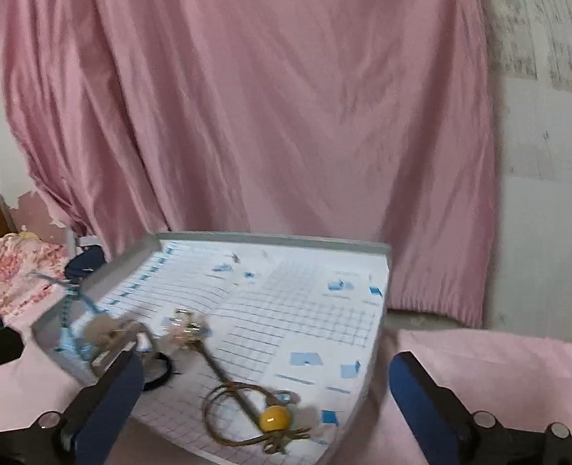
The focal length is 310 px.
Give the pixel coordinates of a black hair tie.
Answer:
[161,370]

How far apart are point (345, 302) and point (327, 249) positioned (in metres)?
0.07

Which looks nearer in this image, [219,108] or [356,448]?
[356,448]

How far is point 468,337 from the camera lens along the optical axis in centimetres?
21.9

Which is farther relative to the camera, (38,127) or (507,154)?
(38,127)

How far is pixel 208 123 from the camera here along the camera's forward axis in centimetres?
81.0

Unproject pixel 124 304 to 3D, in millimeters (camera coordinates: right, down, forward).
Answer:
(-197, 84, 336)

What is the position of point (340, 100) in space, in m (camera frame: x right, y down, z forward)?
(0.121, -0.287, 0.627)

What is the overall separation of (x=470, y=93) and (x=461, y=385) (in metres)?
0.60

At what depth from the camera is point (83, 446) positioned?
0.05 meters

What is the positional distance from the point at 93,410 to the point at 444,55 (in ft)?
2.36

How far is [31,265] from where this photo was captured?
1.20 m

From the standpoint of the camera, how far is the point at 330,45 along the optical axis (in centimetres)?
57.3

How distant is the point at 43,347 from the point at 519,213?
3.203 feet

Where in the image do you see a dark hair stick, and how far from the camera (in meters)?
[215, 363], 0.234 meters

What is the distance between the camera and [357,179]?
70.0 centimetres

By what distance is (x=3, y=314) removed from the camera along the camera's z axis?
83.2 cm

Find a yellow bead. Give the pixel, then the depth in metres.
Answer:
(273, 418), 0.162 metres

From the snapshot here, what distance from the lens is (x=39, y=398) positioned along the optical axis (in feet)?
0.67
